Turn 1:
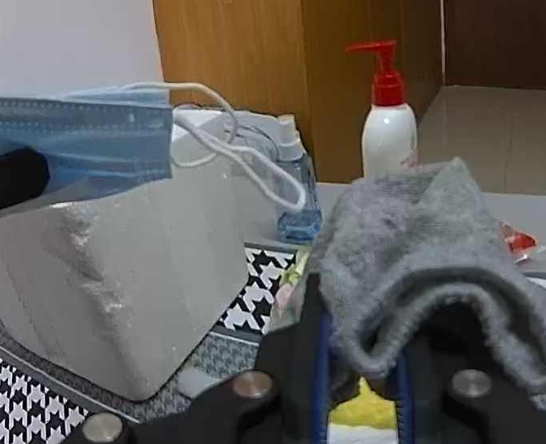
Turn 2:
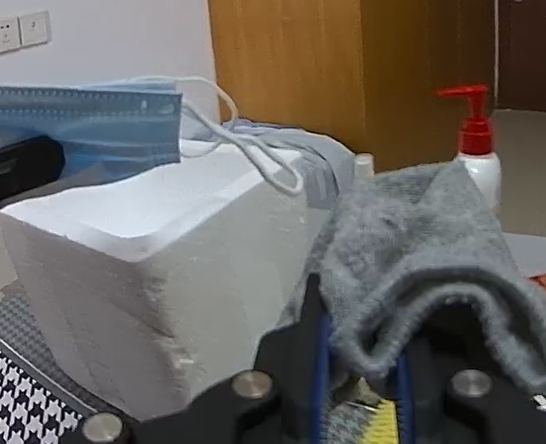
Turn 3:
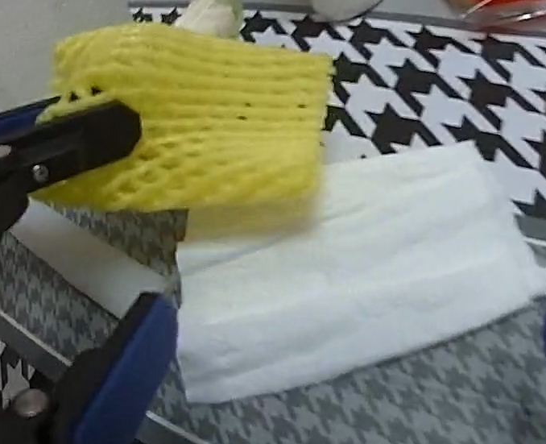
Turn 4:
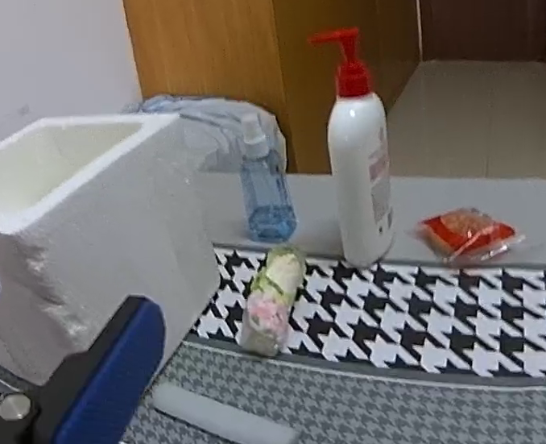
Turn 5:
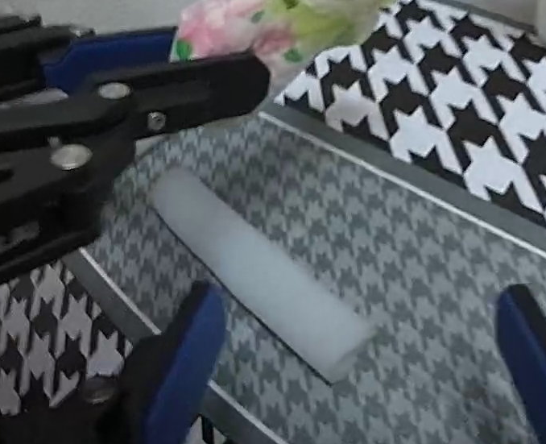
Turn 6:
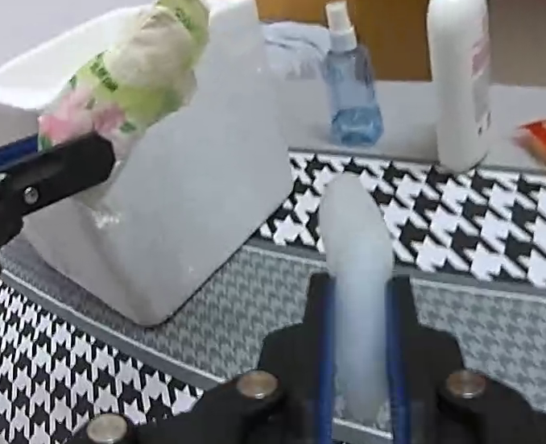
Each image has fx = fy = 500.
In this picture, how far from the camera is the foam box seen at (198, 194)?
308 millimeters
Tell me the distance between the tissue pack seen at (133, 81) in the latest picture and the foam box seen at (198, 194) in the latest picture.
136 millimeters
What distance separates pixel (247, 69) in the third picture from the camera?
168 millimeters
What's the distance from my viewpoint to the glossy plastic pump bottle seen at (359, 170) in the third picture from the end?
379 millimeters
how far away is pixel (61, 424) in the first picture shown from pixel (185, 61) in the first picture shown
1544 millimeters
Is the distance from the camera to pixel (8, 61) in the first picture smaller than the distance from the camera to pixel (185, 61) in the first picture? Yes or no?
yes
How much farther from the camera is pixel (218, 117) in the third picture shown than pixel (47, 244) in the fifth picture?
78 millimeters
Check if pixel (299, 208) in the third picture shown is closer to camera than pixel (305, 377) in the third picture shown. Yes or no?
no
